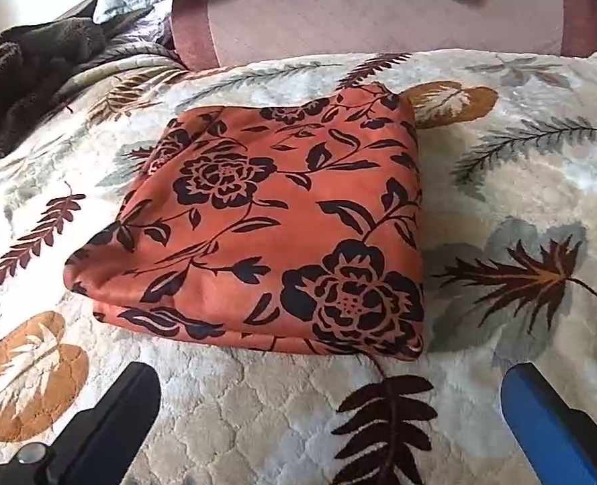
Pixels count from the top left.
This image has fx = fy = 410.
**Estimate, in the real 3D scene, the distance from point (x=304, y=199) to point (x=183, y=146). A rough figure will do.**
14 cm

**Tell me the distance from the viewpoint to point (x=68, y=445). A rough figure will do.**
It's about 7 cm away.

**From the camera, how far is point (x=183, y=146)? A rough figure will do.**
Around 35 cm.

